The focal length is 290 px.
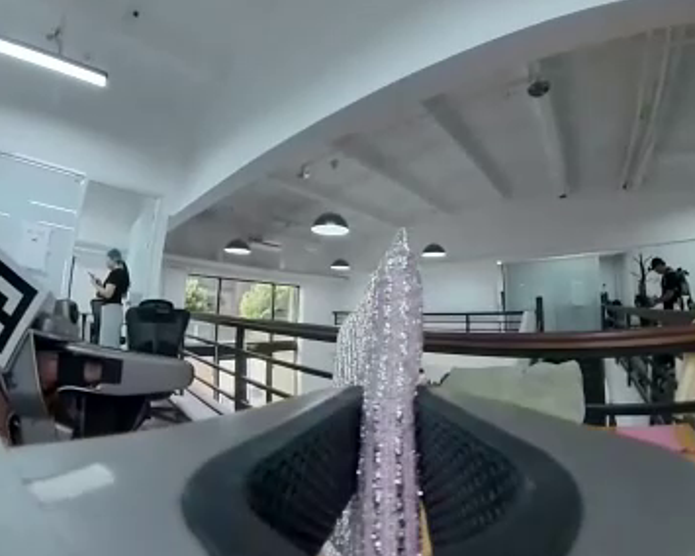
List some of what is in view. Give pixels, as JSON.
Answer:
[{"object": "scrubber", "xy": [388, 408]}]

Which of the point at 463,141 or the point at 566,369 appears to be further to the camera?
the point at 463,141

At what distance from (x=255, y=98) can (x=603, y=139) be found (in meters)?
4.305

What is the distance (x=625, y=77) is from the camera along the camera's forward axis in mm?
1835

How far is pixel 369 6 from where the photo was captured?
55.71 inches

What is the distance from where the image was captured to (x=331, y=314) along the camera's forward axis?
7181 mm

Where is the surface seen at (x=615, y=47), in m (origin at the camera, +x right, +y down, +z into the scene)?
(2.465, -2.125, 1.581)

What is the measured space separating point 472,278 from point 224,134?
16.505 ft

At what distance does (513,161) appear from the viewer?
3762 mm

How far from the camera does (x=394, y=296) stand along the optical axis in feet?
0.415

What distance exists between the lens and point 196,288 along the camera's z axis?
613.1 centimetres

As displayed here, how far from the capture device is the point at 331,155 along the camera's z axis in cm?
398.7

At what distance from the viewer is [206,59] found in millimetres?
2465

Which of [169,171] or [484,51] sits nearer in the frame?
[484,51]

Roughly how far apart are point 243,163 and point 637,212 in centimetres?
588.1

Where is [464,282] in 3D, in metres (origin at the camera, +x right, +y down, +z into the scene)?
(2.386, 0.131, 5.730)

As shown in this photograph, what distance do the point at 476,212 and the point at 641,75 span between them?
3837 millimetres
